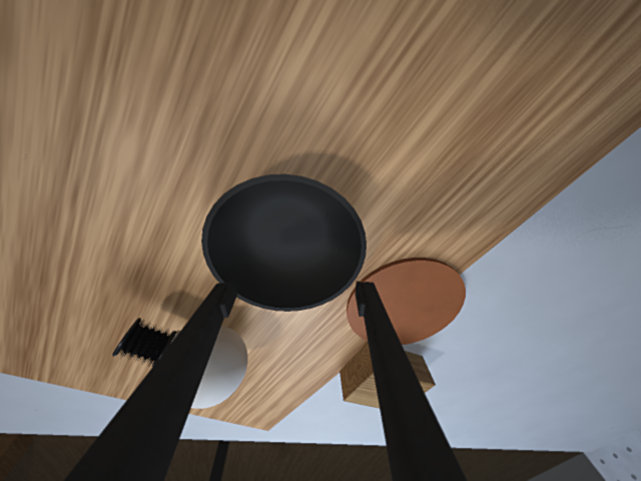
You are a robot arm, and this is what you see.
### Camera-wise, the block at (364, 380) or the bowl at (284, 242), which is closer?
The bowl.

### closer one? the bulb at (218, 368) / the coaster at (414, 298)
The bulb.

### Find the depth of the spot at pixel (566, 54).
Approx. 11.1cm.

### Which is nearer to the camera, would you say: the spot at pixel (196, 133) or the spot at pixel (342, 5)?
The spot at pixel (342, 5).

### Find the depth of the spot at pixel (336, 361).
Approx. 22.9cm.

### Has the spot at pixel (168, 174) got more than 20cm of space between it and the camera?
No.

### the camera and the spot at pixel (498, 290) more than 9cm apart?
Yes.

